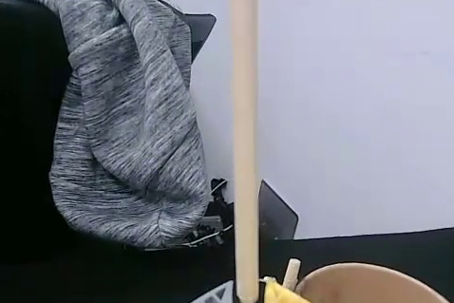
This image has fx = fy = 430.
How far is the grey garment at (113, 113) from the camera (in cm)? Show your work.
Actual span ≈ 14.7 cm
Endpoints: (57, 126), (189, 97)
Span in the image = sqrt((189 - 57)^2 + (126 - 97)^2) = 135 px
Distance = focal length * actual span / span in the image = 430 * 14.7 / 135 = 46.8 cm
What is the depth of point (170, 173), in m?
0.437
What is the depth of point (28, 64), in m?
0.423
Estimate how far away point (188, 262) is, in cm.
45.9
